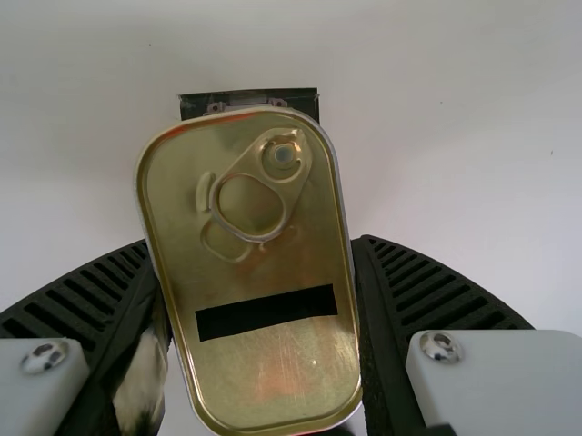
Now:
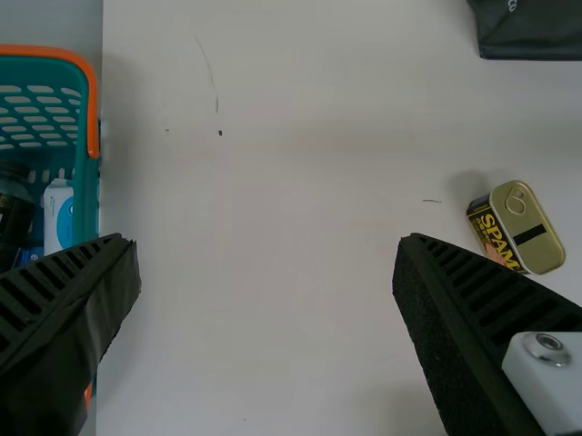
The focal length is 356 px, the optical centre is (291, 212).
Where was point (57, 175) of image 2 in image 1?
out of view
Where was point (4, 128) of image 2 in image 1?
out of view
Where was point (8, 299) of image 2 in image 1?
on the gripper
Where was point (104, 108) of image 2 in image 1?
out of view
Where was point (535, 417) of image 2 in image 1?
on the gripper
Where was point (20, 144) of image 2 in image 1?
out of view
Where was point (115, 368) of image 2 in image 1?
out of view
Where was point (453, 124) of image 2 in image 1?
out of view
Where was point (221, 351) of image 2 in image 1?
out of view
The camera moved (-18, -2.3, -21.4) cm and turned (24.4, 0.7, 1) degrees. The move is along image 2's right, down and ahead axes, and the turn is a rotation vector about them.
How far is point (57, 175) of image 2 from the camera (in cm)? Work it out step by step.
Match in image 1: out of view, so can't triangulate
Depth by eye ~ 49.4 cm
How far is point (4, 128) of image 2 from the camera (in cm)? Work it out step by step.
Match in image 1: out of view, so can't triangulate
Depth by eye ~ 44.1 cm
